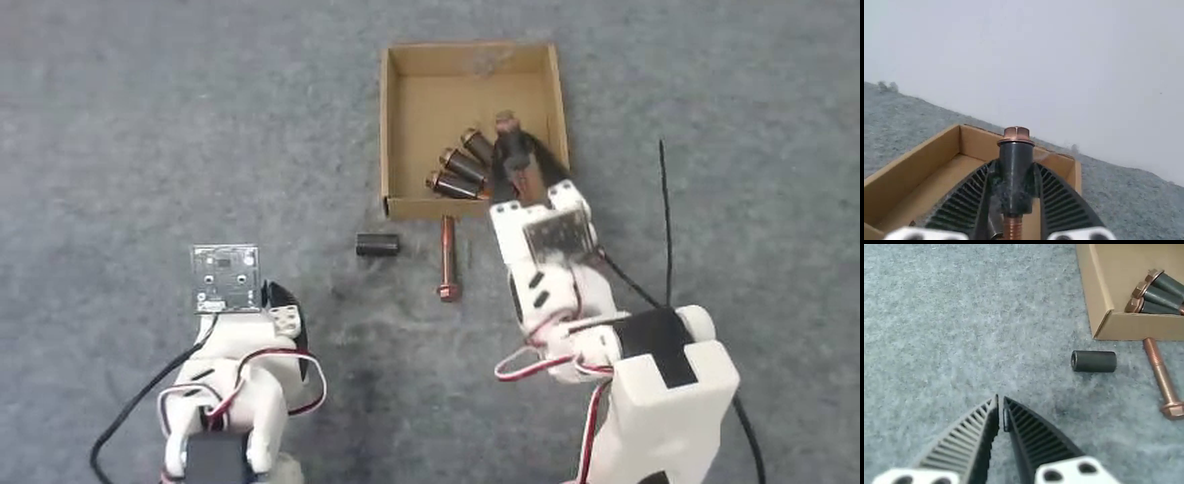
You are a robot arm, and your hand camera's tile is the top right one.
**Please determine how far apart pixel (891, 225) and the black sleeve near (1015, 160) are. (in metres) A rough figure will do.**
roughly 0.13 m

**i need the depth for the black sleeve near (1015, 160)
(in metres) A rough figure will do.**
That's 0.11 m.

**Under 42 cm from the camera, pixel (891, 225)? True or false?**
True

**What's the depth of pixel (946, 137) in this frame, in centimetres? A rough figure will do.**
Maybe 25 cm.

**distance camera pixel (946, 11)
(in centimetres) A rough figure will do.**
Roughly 36 cm.

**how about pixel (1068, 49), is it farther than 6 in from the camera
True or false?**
True

